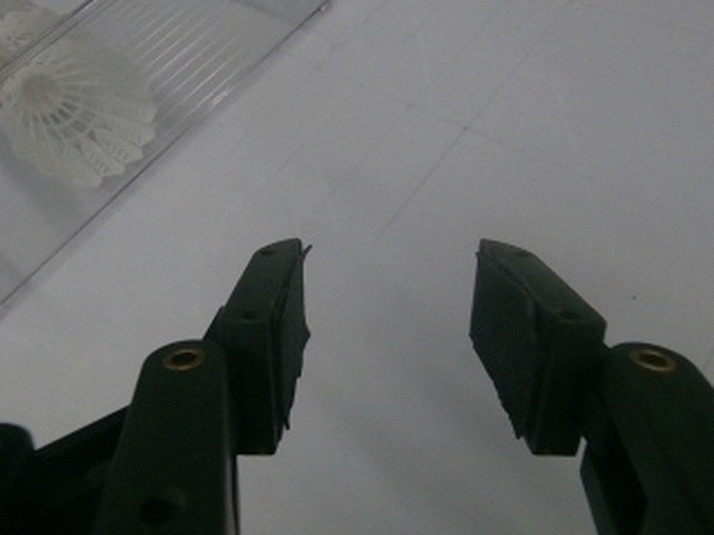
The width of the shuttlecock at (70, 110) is 7.6 cm.
